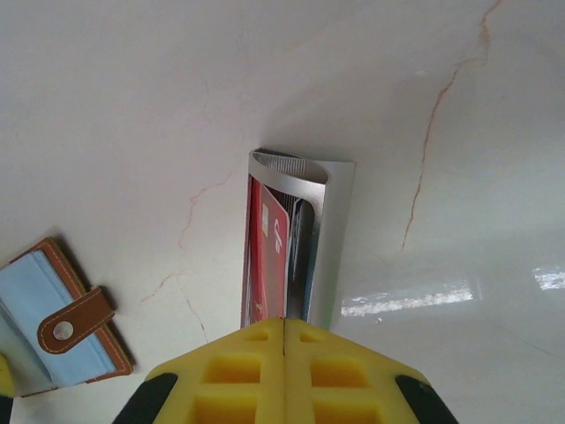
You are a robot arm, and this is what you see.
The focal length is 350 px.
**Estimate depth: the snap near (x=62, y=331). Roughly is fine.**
186 millimetres

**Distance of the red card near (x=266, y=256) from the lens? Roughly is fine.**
136 millimetres

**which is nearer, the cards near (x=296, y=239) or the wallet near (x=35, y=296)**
The cards

